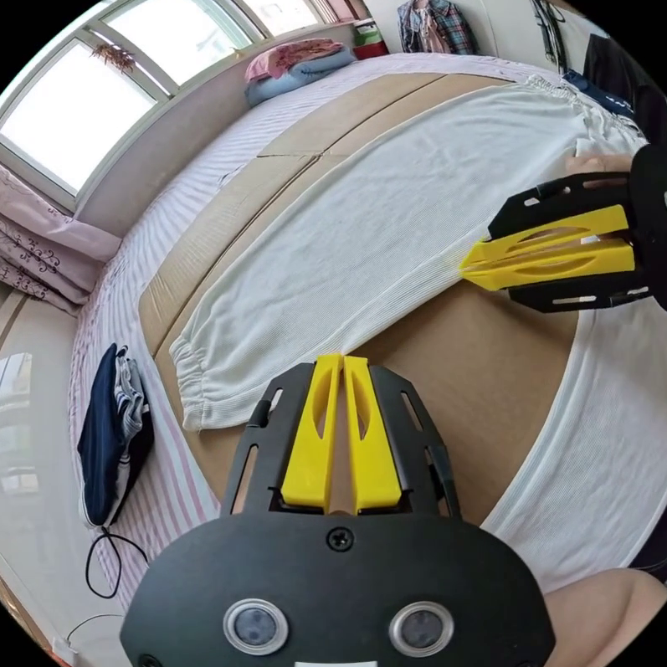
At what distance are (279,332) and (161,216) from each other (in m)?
1.403

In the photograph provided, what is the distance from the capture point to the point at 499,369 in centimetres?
22.2

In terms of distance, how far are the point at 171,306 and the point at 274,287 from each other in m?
0.367

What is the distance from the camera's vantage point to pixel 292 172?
557 mm

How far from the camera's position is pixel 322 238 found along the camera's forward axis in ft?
1.325

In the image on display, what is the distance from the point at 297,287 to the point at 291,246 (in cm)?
10.2

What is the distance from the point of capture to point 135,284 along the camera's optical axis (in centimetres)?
84.2

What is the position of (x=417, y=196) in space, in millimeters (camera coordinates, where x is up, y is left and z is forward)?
(242, -145, 363)

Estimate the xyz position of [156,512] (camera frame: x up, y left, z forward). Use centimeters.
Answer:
(-39.3, 40.8, 33.8)

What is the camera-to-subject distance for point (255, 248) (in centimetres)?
47.0

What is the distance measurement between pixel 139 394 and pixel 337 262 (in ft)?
1.893

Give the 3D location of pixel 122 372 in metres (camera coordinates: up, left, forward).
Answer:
(-0.090, 0.573, 0.479)

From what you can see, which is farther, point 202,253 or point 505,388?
point 202,253

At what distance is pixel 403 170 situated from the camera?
0.401 metres

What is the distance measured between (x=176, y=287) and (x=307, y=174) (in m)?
0.463

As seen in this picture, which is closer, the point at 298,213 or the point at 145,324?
the point at 298,213

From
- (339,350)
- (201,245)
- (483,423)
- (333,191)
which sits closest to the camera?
(483,423)

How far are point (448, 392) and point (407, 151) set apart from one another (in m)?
0.498

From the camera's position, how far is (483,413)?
212 millimetres

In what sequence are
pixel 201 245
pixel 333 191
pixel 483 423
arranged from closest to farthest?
1. pixel 483 423
2. pixel 333 191
3. pixel 201 245

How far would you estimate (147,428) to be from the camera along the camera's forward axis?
0.428 metres

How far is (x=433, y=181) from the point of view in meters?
0.363

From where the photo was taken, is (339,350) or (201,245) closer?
(339,350)
